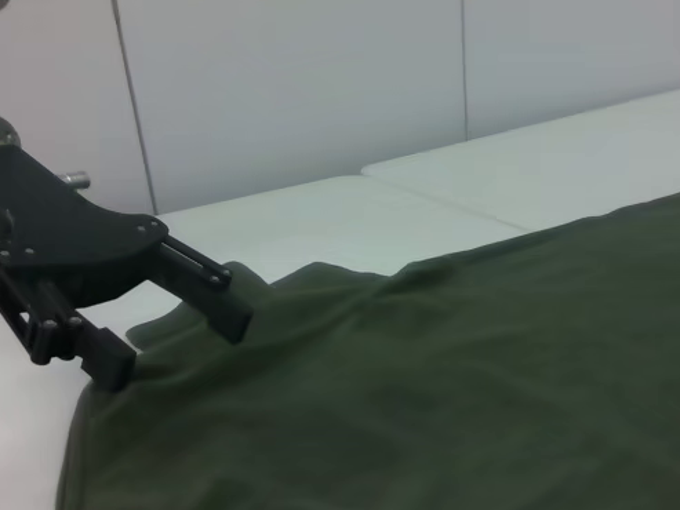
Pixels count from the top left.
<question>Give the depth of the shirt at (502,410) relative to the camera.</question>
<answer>~0.425 m.</answer>
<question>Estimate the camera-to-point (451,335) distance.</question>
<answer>~0.508 m.</answer>
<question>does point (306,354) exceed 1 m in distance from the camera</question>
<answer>No.</answer>
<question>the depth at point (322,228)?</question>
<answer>~0.753 m.</answer>
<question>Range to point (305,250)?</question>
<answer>~0.699 m.</answer>
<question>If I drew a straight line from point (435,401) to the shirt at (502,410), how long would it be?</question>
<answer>~0.036 m.</answer>
